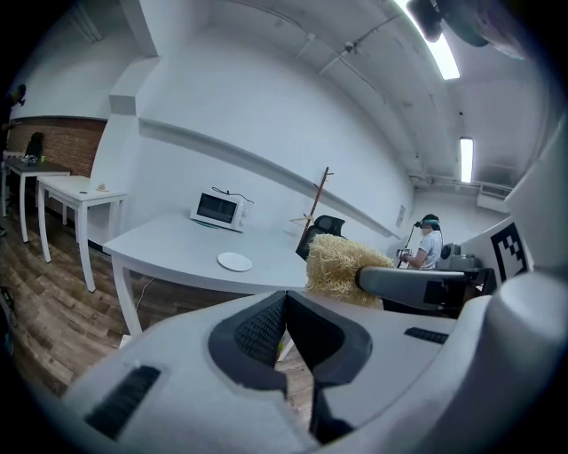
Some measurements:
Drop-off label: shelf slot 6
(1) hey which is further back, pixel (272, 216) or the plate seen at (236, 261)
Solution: Pixel (272, 216) is deeper.
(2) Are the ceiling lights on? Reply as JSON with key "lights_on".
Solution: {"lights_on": true}
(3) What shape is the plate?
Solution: The plate is round.
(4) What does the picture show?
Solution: A wide-angle view from a gripper shows a white-walled room with white tables, a microwave, a plate, a shaggy tan object and a person wearing a headset in the background.
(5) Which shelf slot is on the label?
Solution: The label says shelf slot 6.
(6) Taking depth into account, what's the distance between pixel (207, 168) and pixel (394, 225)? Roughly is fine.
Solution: Roughly 3.9 m.
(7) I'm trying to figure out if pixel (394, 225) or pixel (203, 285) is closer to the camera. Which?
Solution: Pixel (203, 285).
